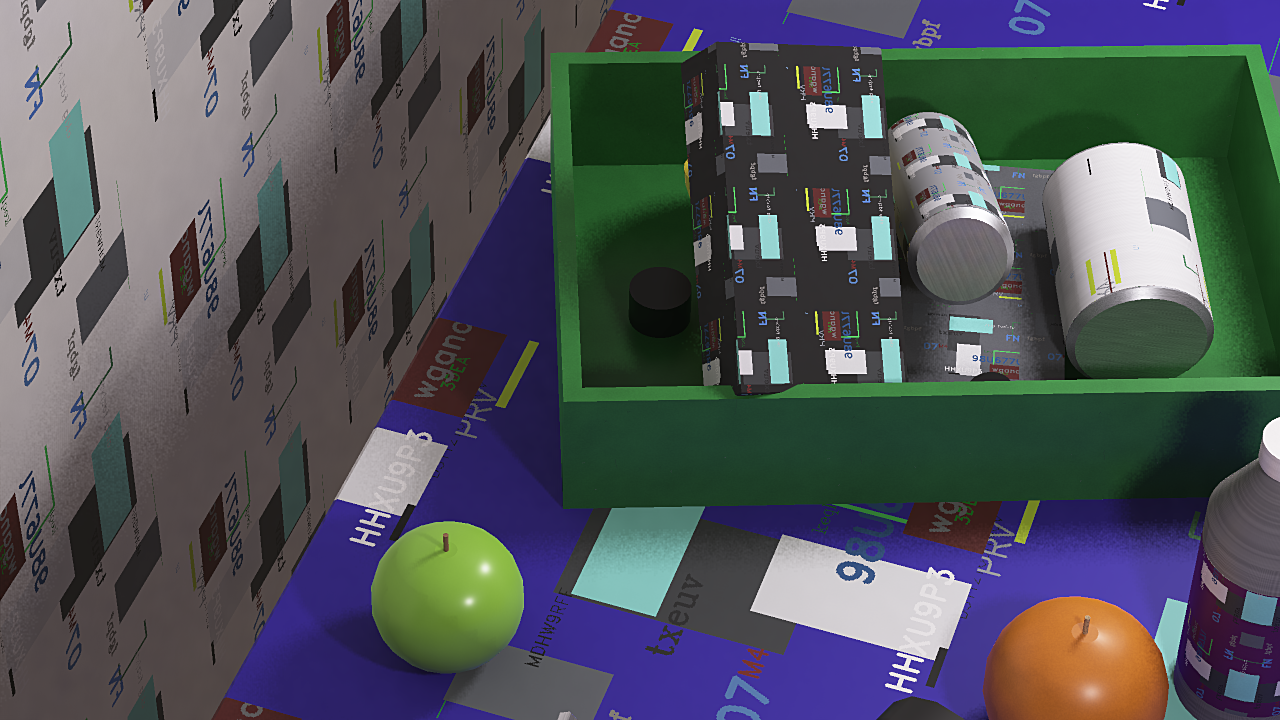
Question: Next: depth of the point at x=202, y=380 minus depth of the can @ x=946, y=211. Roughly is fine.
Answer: By about 0.5 m.

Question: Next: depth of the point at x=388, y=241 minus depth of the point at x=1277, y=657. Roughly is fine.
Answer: By about 0.9 m.

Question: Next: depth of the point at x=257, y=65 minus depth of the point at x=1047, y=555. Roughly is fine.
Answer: By about 0.5 m.

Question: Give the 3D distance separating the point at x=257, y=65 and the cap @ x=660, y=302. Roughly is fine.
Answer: 0.5 m

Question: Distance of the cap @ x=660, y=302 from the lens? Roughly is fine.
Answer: 1.7 m from the camera.

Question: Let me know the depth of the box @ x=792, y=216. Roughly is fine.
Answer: It's about 1.6 m away.

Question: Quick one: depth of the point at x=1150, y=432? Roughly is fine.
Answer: Its depth is about 1.6 m.

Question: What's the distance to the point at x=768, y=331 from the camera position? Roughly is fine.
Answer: The depth is 1.6 m.

